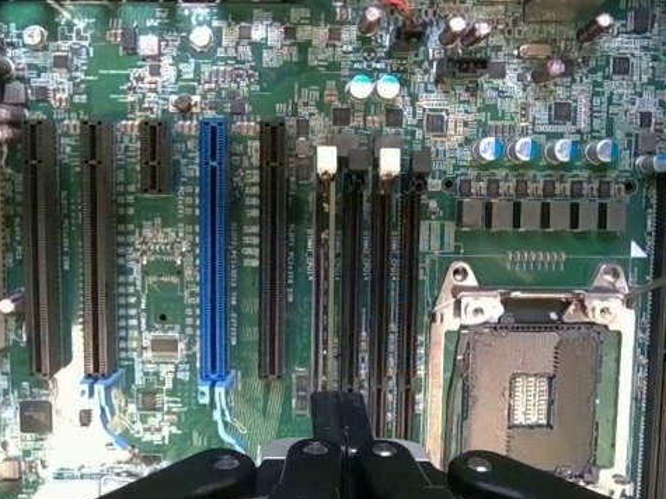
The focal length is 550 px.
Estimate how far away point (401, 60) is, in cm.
19.5
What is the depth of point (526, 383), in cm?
20.2
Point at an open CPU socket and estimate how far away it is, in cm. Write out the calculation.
Pixel: (534, 390)
Opposite edges: (429, 372), (631, 381)
Size in the image = √((631 - 429)² + (381 - 372)²) = 202 px
Real size ≈ 7.6 cm
Distance = focal length · real size / size in the image = 550 · 7.6 / 202 = 20.7 cm
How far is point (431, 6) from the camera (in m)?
0.193
